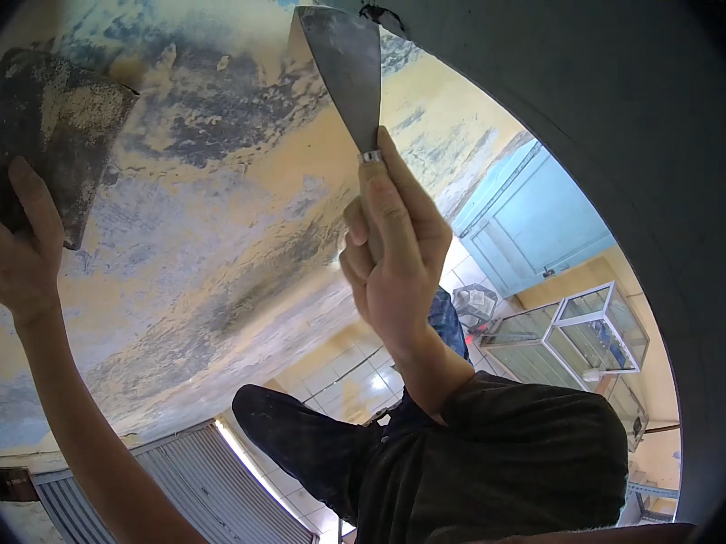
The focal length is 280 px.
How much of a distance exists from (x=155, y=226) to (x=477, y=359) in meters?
2.953

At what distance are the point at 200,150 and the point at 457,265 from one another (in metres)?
2.839

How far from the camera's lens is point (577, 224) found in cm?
147.2

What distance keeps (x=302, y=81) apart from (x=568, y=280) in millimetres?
2410

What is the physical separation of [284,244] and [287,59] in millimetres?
300

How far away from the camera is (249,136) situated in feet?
0.676

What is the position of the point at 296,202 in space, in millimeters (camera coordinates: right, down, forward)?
(-85, -90, 346)

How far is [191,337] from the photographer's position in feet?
1.495

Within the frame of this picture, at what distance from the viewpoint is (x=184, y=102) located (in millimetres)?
133

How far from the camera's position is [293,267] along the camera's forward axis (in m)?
0.531

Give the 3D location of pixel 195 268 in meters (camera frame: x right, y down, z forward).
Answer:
(-0.209, -0.004, 0.304)

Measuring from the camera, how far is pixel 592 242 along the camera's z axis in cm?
148.1

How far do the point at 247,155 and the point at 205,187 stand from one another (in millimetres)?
47

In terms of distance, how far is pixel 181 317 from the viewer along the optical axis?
0.374m

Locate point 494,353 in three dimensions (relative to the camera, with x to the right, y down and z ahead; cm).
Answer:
(129.2, 78.9, 243.1)

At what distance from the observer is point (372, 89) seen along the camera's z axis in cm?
17.3

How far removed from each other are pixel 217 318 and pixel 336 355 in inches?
75.92

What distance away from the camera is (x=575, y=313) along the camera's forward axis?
1421 mm
